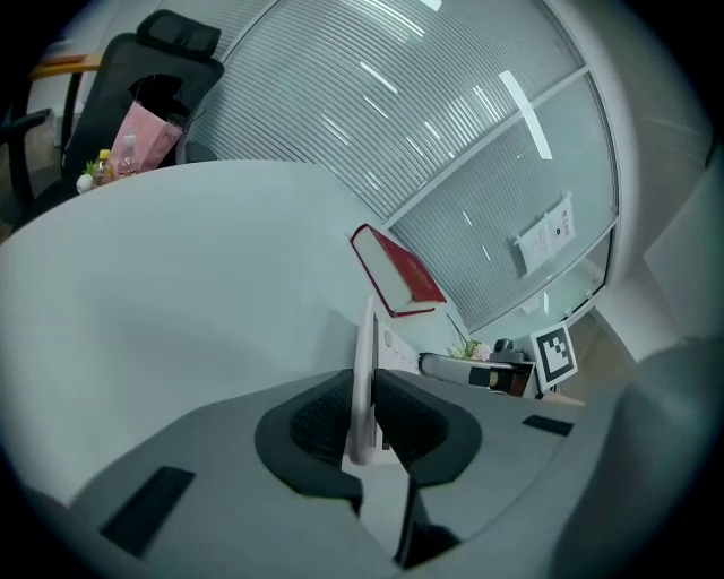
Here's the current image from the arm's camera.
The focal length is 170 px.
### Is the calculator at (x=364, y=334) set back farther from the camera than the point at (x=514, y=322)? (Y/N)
N.

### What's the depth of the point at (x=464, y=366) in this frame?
165 mm.

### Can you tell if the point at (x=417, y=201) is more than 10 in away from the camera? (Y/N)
Y.

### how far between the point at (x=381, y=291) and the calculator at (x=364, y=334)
166 mm.

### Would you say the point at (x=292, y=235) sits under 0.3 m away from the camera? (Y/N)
Y.

